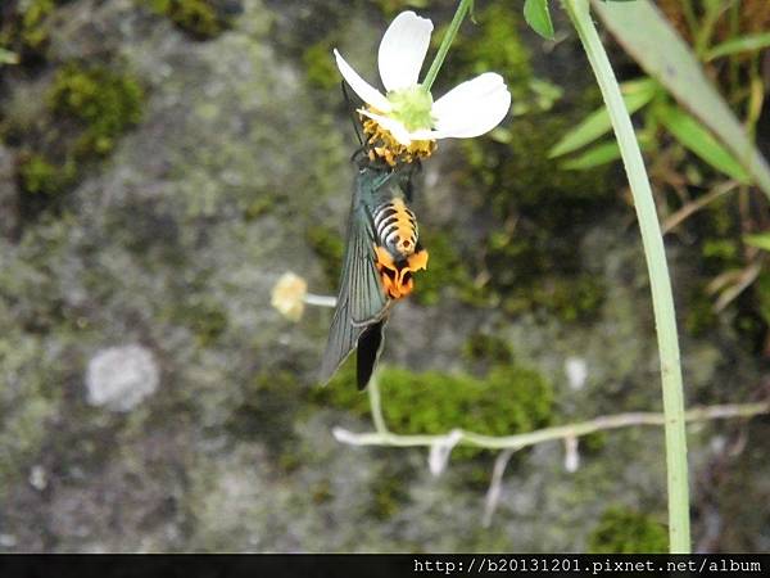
Prompt: Roughly how far is the moth seen at (x=375, y=265) from the green leaf seen at (x=602, y=118) in the actual scene? (in centimeters)
Response: 11.8 centimeters

Prompt: longest dimension the moth
(in centimeters)
Response: 3.3 centimeters

